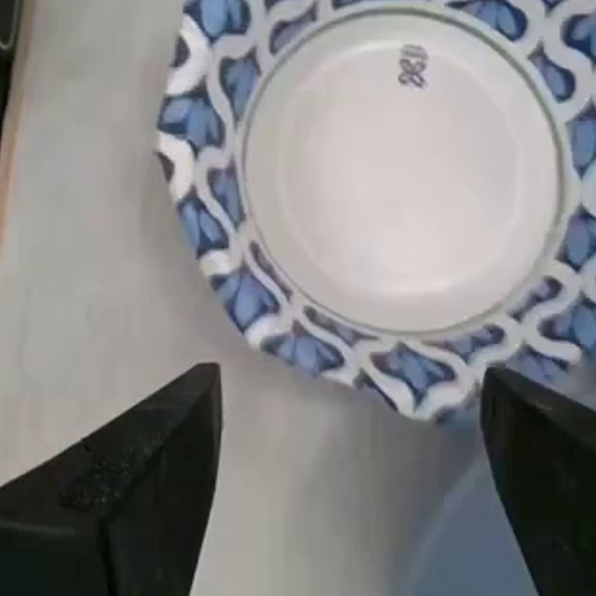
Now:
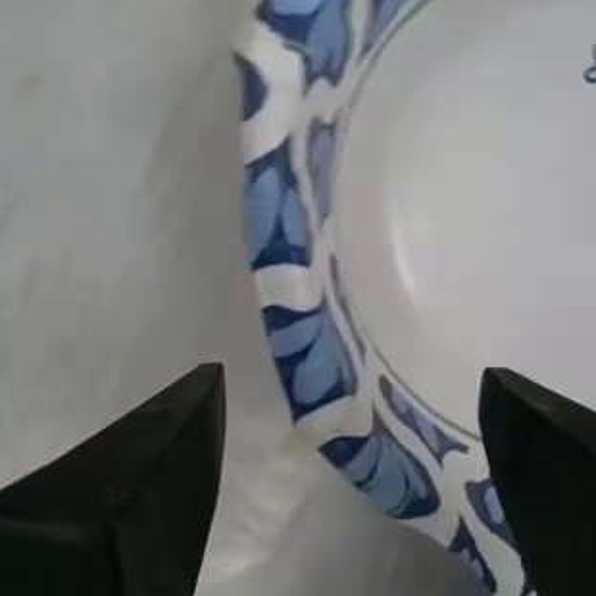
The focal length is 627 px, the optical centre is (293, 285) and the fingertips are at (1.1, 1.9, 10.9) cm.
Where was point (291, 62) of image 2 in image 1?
[182, 146]
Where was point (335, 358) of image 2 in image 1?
[258, 295]
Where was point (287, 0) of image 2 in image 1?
[170, 115]
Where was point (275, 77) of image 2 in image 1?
[176, 156]
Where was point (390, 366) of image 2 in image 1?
[314, 300]
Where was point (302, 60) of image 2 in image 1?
[187, 142]
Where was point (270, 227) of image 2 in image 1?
[197, 234]
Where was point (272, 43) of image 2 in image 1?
[169, 140]
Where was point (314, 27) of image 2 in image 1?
[189, 124]
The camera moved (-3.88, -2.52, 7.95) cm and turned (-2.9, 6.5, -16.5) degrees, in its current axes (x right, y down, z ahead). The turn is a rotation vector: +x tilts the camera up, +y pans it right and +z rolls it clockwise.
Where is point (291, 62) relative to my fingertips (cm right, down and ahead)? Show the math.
In image 1: (182, 146)
Lens distortion: small
Without the rotation = (182, 146) rotated by (2.9, -6.5, 16.5) degrees = (157, 72)
Shift in x = 157 − 291 = -134 px
Pixels from centre = 157 − 293 = -136 px
Depth = (focal length × move right − pixels from centre × move ahead) / shift = (627 × (-3.88) − (-136) × 7.95) / (-134) = (-2432.76 − (-1081.2)) / (-134) = -1351.56 / (-134) = 10.1 cm
Right of the camera = (x − centre x) × depth / focal length = (291 − 293) × 10.1 / 627 = 0.0 cm
Down from the camera = (y − centre y) × depth / focal length = (62 − 285) × 10.1 / 627 = -3.6 cm
From the fingertips = (right, down, depth) − fingertips = (0.0, -3.6, 10.1) − (1.1, 1.9, 10.9) = (-1.1, -5.5, -0.8) cm
Between the fingers? no
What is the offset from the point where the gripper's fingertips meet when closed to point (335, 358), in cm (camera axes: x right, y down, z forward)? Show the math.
In image 1: (258, 295)
Lens distortion: small
Without the rotation = (258, 295) rotated by (2.9, -6.5, 16.5) degrees = (190, 243)
Shift in x = 190 − 335 = -145 px
Pixels from centre = 190 − 293 = -103 px
Depth = (focal length × move right − pixels from centre × move ahead) / shift = (627 × (-3.88) − (-103) × 7.95) / (-145) = (-2432.76 − (-818.85)) / (-145) = -1613.91 / (-145) = 11.1 cm
Right of the camera = (x − centre x) × depth / focal length = (335 − 293) × 11.1 / 627 = 0.7 cm
Down from the camera = (y − centre y) × depth / focal length = (358 − 285) × 11.1 / 627 = 1.3 cm
From the fingertips = (right, down, depth) − fingertips = (0.7, 1.3, 11.1) − (1.1, 1.9, 10.9) = (-0.4, -0.6, 0.2) cm
Between the fingers? yes
